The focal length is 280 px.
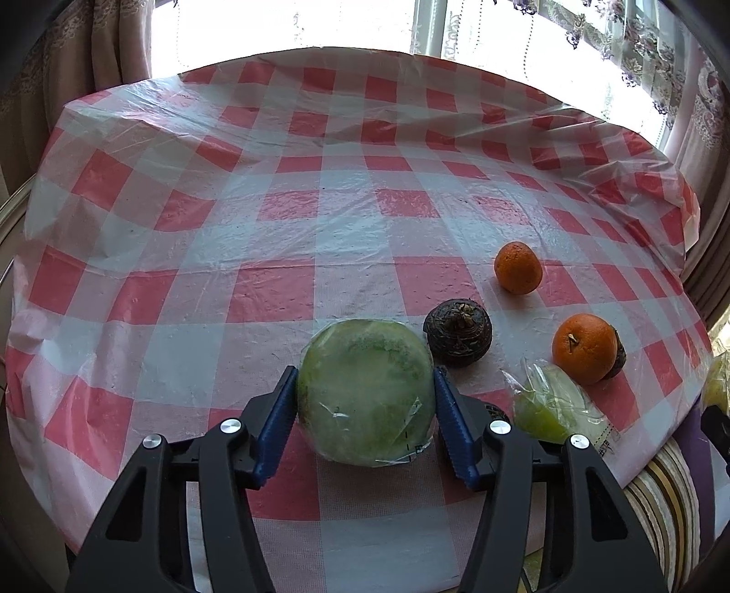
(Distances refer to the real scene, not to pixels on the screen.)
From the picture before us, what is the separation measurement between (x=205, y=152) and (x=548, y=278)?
0.391 metres

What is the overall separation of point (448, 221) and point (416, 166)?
13.9 cm

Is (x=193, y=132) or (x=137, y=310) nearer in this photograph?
(x=137, y=310)

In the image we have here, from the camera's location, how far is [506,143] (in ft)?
1.416

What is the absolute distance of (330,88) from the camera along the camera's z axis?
38.2 centimetres

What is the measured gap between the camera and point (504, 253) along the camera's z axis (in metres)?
0.180

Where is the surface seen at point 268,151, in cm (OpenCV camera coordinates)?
(-13.7, -21.1, 33.5)

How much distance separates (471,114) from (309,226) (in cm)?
42.3

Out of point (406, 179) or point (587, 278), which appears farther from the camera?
point (406, 179)

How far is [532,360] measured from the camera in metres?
0.155

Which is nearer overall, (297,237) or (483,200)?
(297,237)

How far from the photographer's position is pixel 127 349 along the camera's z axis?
13.7 centimetres

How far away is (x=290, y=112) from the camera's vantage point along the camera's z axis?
1.191 ft

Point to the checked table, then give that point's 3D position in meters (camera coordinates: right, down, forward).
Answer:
(291, 228), at (-0.063, -0.063, 0.227)

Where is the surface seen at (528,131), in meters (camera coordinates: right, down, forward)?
(0.322, -0.342, 0.415)

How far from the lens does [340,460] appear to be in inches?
3.71

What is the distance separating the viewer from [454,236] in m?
0.234

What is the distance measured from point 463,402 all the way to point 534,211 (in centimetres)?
30.5
